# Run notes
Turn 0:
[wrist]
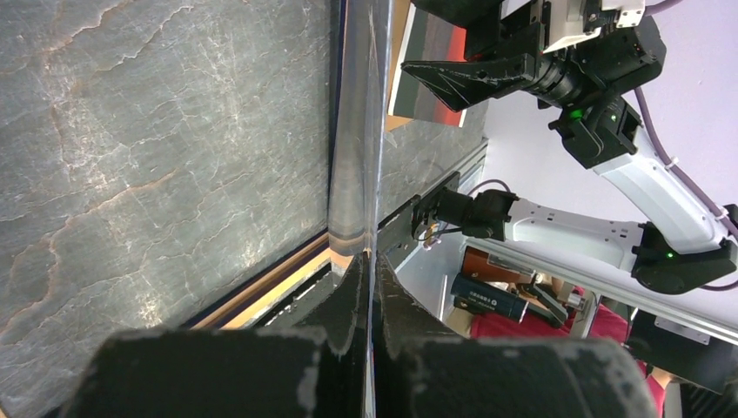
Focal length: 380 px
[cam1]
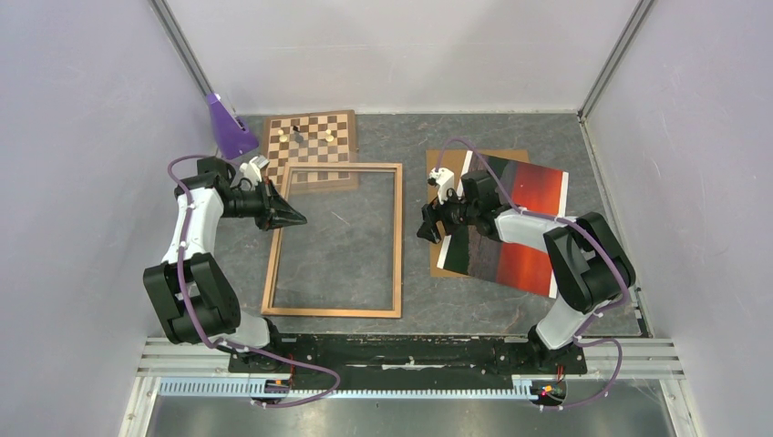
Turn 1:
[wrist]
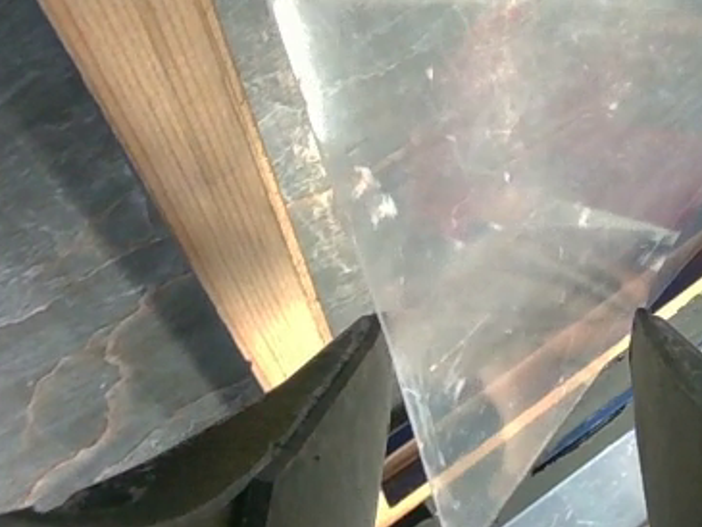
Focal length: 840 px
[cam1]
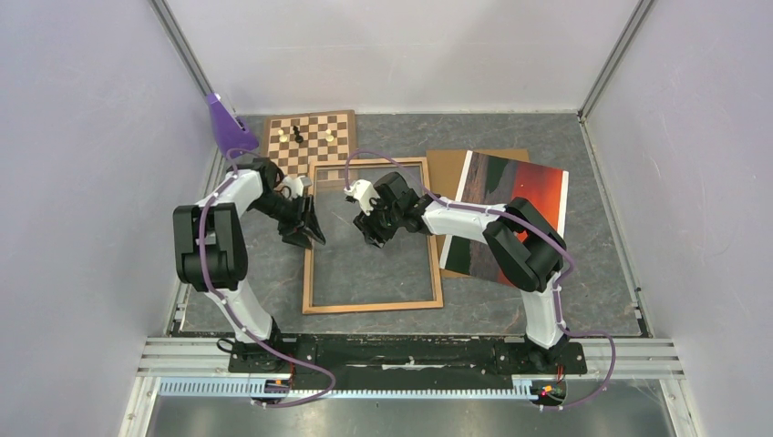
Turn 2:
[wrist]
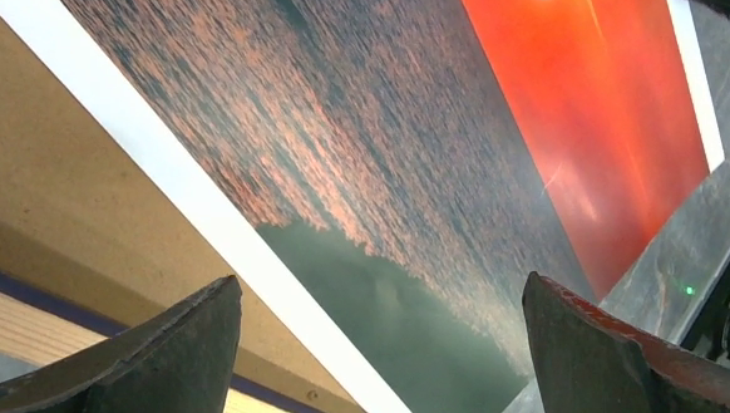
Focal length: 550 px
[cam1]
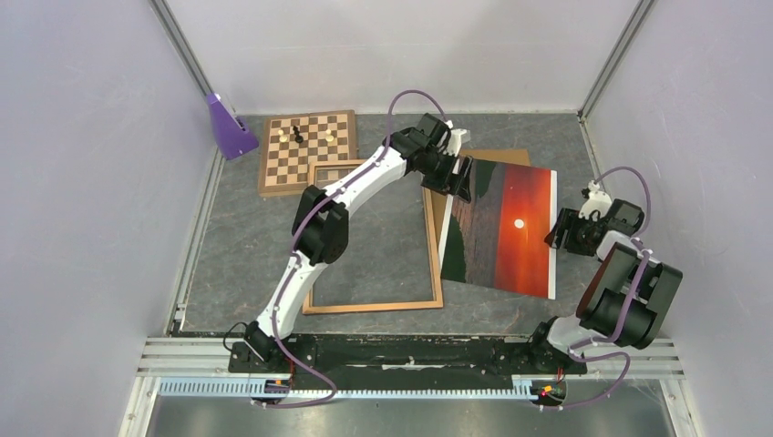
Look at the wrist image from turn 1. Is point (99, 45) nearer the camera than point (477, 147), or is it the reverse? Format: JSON {"value": "point (99, 45)"}
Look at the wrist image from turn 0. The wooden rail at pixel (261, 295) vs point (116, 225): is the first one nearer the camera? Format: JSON {"value": false}
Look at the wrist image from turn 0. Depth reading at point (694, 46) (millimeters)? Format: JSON {"value_mm": 670}
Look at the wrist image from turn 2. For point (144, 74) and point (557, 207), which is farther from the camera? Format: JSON {"value": "point (557, 207)"}
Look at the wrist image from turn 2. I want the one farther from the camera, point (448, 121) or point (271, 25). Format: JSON {"value": "point (448, 121)"}
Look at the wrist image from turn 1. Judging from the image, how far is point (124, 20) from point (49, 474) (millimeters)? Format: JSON {"value_mm": 150}
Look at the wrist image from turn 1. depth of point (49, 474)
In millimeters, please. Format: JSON {"value_mm": 217}
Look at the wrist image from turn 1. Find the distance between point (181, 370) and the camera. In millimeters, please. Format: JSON {"value_mm": 216}
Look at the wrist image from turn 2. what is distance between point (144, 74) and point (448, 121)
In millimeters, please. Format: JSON {"value_mm": 131}
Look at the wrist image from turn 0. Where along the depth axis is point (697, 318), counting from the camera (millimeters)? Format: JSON {"value_mm": 867}
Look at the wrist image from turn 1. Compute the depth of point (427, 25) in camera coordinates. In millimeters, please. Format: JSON {"value_mm": 175}
